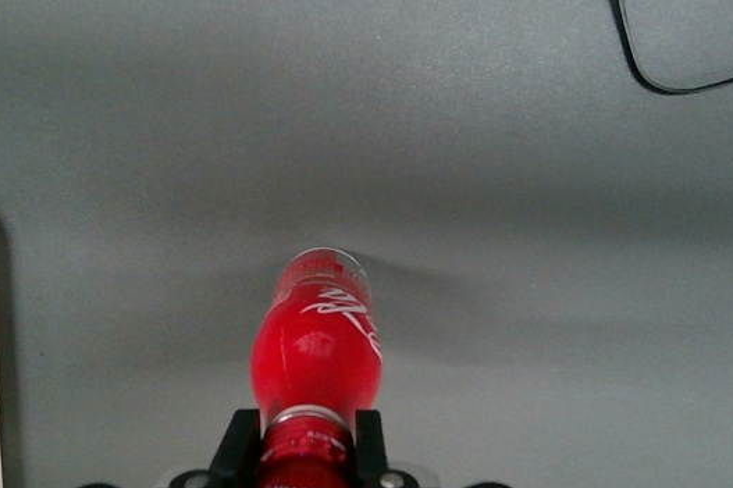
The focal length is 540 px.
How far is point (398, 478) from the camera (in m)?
0.107
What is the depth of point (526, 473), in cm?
33.4
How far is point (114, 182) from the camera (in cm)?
29.8
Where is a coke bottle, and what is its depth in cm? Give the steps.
Pixel: (316, 366)
Edges: (253, 392), (376, 392)
Size in the image = 376 - 253 = 123 px
Physical size ≈ 4.2 cm
Depth = focal length · physical size / size in the image = 540 · 4.2 / 123 = 18.4 cm
